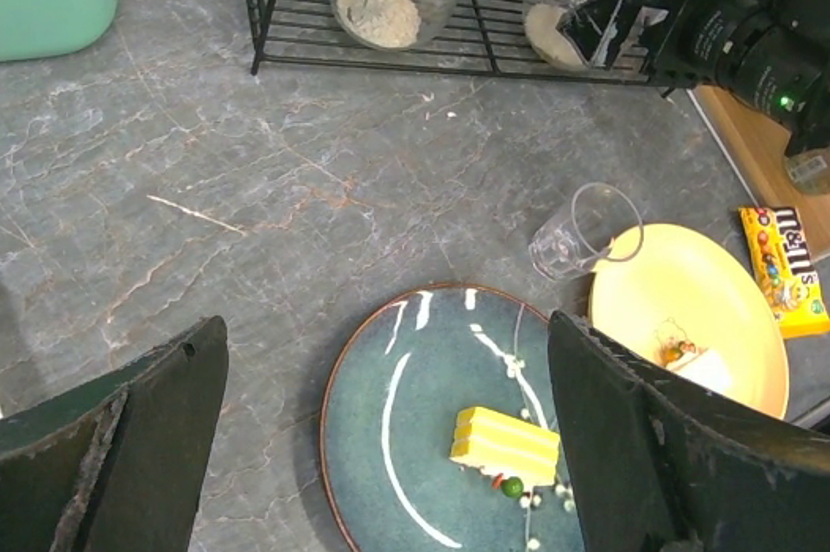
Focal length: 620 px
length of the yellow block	70 mm
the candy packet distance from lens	575 mm
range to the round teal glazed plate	385 mm
